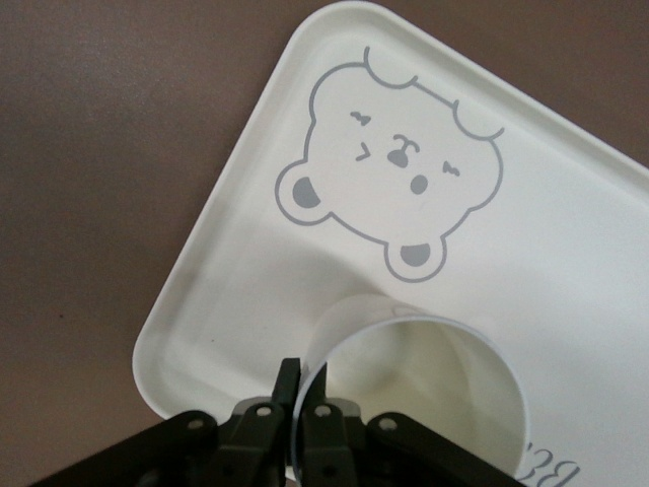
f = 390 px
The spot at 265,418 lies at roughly 11.6 cm from the camera.
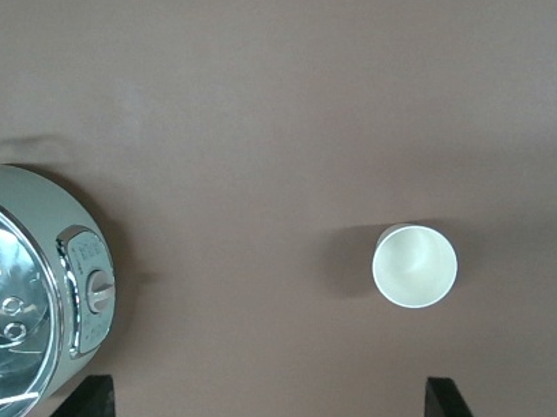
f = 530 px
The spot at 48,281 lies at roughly 46.0 cm from the camera.
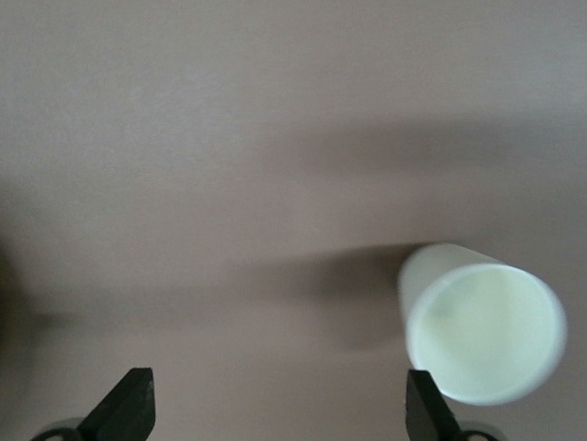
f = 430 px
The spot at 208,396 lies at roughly 31.9 cm from the camera.
